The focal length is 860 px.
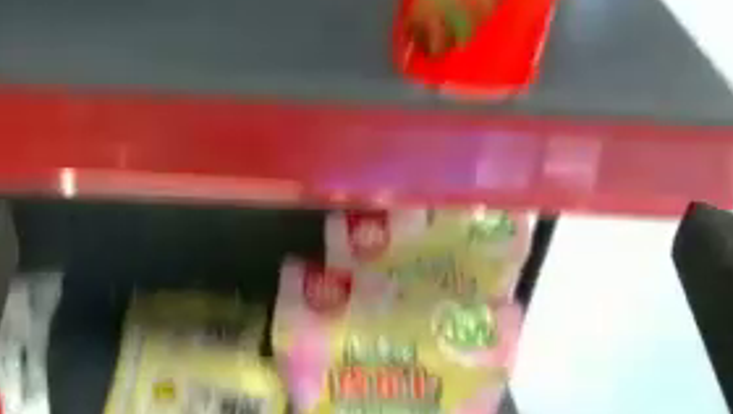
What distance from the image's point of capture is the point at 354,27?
41.5 centimetres

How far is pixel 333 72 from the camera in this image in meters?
0.38

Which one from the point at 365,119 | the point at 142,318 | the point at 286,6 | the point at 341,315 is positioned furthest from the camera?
the point at 142,318

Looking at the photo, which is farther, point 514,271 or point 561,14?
point 514,271

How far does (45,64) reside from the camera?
1.153ft

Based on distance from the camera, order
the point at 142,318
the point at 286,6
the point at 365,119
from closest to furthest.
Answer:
1. the point at 365,119
2. the point at 286,6
3. the point at 142,318

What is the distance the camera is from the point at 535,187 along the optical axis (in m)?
0.38

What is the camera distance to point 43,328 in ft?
2.43

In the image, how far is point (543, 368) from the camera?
4.861 feet

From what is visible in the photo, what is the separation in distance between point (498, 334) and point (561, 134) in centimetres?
25.9

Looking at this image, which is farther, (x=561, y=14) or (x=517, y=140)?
(x=561, y=14)

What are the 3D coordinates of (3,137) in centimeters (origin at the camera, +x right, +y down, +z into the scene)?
(-14.5, -2.8, 33.6)

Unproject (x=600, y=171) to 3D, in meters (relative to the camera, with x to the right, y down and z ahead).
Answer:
(0.098, -0.014, 0.381)

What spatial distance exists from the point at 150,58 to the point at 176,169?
2.09 inches

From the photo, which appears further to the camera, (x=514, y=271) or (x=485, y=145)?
(x=514, y=271)

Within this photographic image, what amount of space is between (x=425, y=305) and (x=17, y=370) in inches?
13.51

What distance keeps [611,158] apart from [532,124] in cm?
3.9

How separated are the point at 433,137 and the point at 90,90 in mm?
140

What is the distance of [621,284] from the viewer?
166.3 centimetres

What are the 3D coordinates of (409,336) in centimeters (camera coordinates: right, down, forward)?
(2.9, 9.2, 60.8)

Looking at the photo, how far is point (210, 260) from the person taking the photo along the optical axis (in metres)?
0.82

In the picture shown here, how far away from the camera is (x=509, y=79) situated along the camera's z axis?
0.36 metres

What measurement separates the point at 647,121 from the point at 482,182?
0.07m
